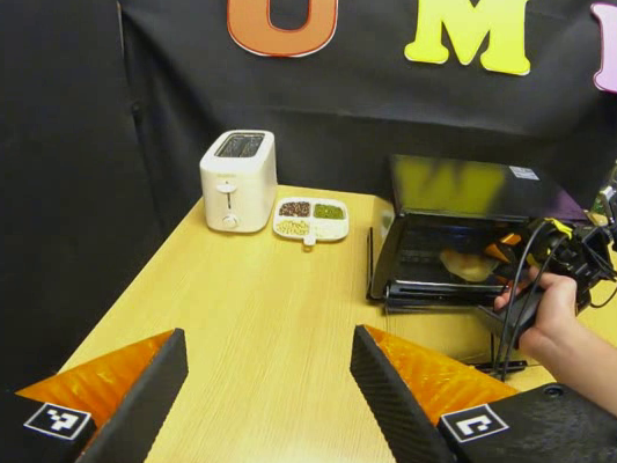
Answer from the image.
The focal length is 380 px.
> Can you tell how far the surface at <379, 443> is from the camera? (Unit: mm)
350 mm, roughly.
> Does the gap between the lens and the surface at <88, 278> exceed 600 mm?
yes
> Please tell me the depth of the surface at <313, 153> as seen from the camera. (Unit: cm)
Roughly 88.5 cm.
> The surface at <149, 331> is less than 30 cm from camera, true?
no
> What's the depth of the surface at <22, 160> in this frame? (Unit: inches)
It's roughly 22.8 in from the lens.
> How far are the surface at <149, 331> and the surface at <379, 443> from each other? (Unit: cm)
Somewhere around 34.0 cm.
